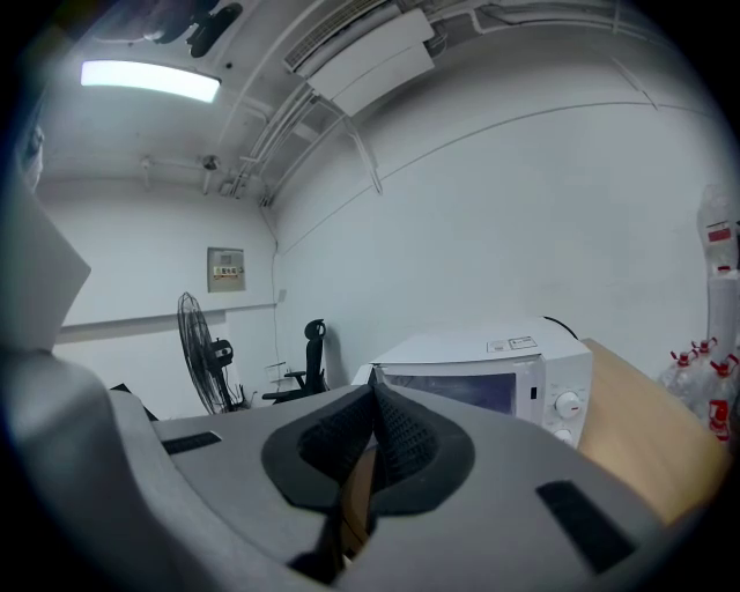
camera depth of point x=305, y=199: 2.01 m
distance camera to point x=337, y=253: 1.70 m
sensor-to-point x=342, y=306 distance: 1.69 m
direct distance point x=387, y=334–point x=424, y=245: 0.75 m
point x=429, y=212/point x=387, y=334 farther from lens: point x=387, y=334
